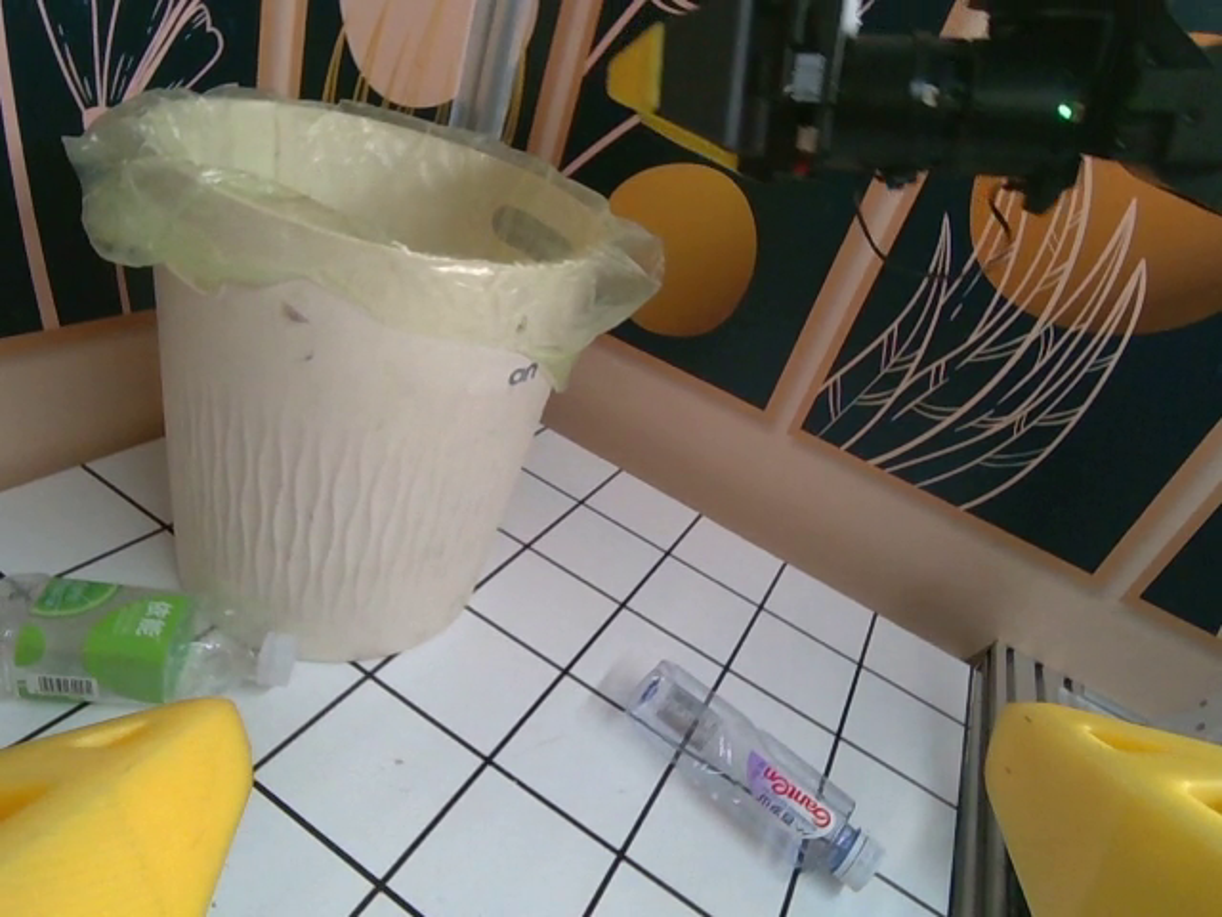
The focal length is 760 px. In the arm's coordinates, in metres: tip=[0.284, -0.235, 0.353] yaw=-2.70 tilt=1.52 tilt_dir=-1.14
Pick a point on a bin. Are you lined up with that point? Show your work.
Bin: pixel (384, 285)
Spot straight below the gripper: below the picture
Gap right in the picture ~ -0.094 m
Gap up in the picture ~ 0.273 m
Picture right, in the arm's axes = (cos(yaw), sin(yaw)) = (cos(-2.70), sin(-2.70)) = (-0.904, -0.427)
Picture up, in the arm's axes = (-sin(yaw), cos(yaw)) = (0.427, -0.904)
Move = gap right * picture right + gap up * picture up = -0.094 * (-0.904, -0.427) + 0.273 * (0.427, -0.904) = (0.202, -0.207) m
Goal = tip + move = (0.284, -0.235) + (0.202, -0.207) = (0.486, -0.442) m
Distance to move = sqrt(0.202**2 + (-0.207)**2) = 0.289 m
Lined up (within 0.02 m)? 0.289 >= 0.02, so no
